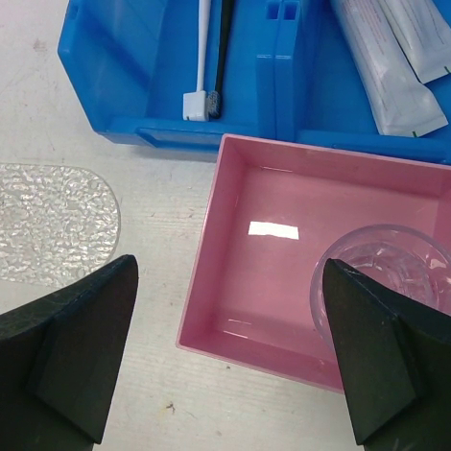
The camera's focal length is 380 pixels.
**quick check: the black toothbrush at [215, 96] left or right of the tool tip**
Confirmed: left.

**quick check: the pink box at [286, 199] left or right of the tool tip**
Confirmed: right.

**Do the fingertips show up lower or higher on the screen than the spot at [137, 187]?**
In the image, the fingertips appear lower than the spot at [137, 187].

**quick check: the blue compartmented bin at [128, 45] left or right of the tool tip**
Confirmed: left.

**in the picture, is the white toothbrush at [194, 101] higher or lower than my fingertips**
In the picture, the white toothbrush at [194, 101] appears higher than the fingertips.

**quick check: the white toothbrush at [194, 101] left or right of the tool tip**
Confirmed: left.

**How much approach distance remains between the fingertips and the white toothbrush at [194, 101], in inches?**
8.3 in forward.

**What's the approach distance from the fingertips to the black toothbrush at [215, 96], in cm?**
Roughly 21.2 cm ahead of the tips.

